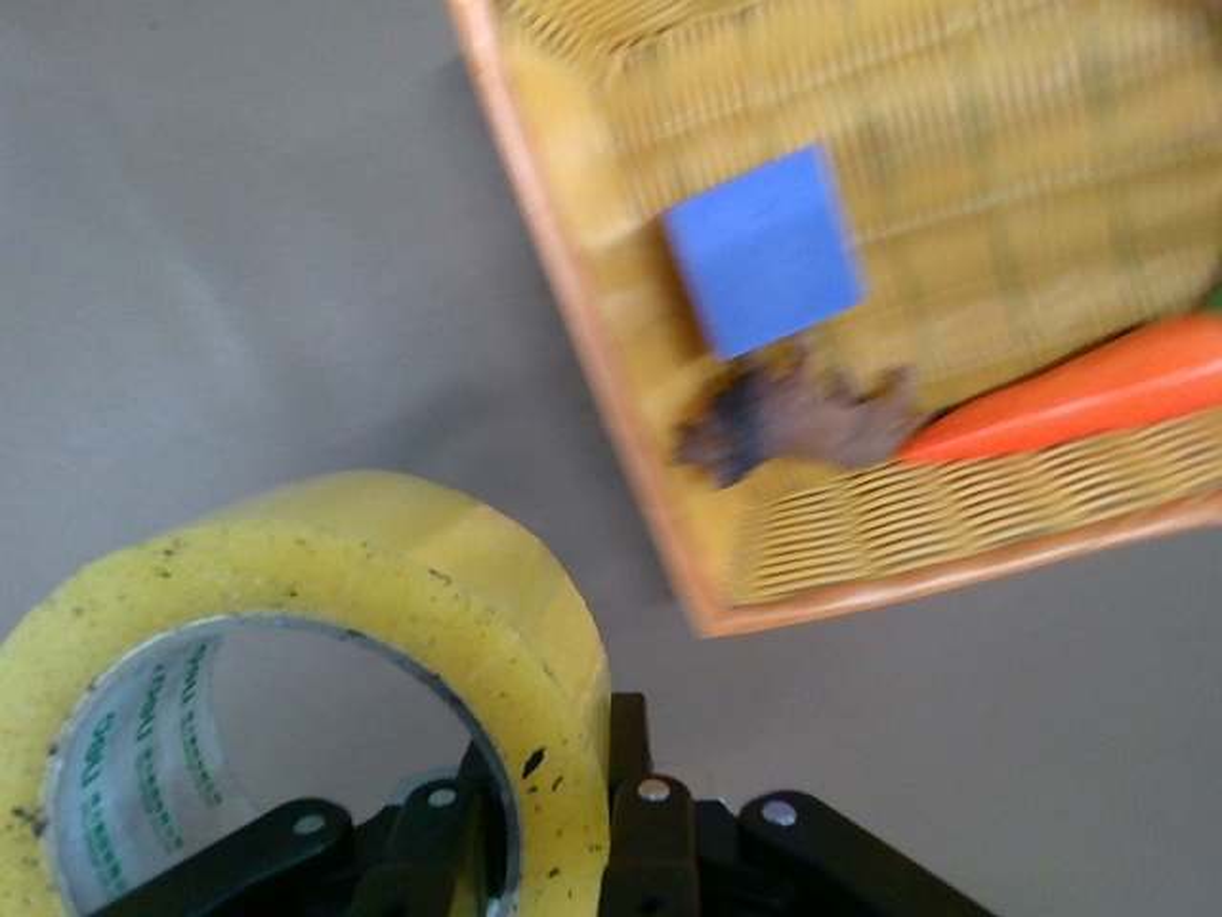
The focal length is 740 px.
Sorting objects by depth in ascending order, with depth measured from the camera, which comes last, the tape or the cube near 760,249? the cube
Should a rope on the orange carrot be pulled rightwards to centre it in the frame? no
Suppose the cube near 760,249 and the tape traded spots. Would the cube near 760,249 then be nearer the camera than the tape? yes
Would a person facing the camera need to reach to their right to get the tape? yes
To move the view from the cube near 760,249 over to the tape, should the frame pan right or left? left
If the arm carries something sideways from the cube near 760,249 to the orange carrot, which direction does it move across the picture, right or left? right
